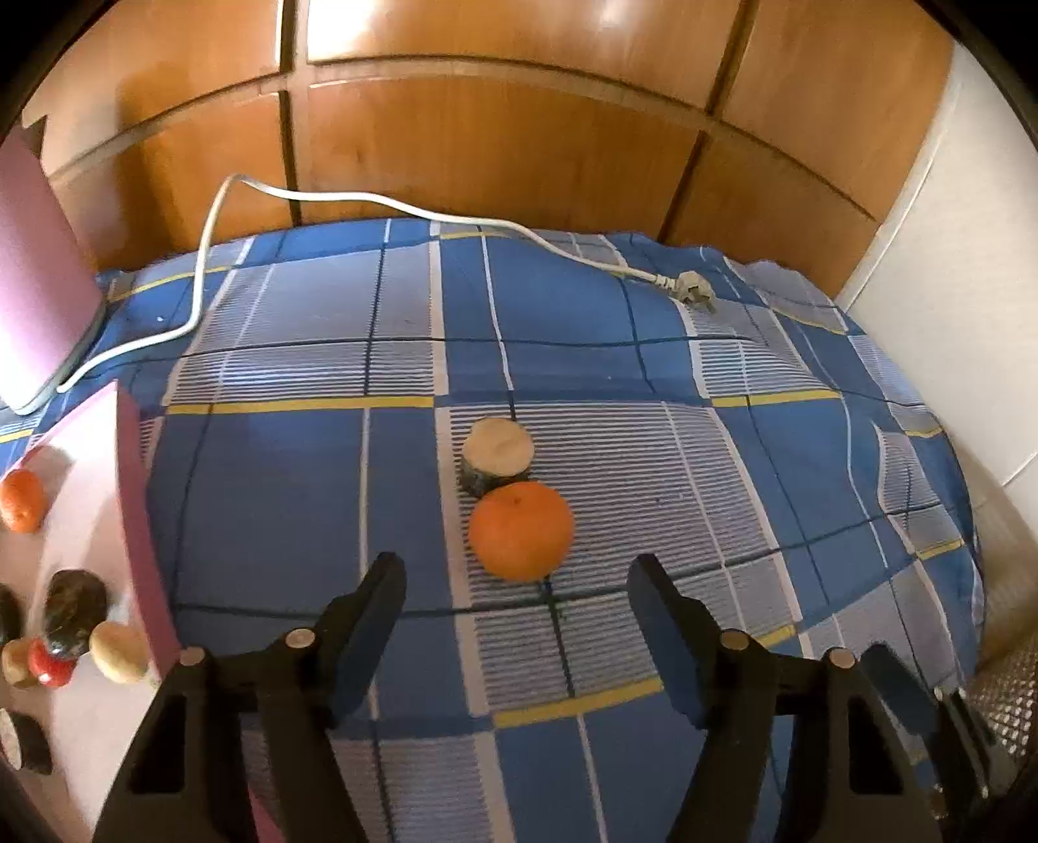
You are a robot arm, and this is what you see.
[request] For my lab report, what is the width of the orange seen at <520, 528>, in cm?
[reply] 3.9
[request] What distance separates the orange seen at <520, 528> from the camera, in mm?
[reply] 143
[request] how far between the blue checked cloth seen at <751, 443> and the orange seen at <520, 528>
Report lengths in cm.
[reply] 18.3
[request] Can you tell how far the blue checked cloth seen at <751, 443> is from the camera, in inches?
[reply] 9.2
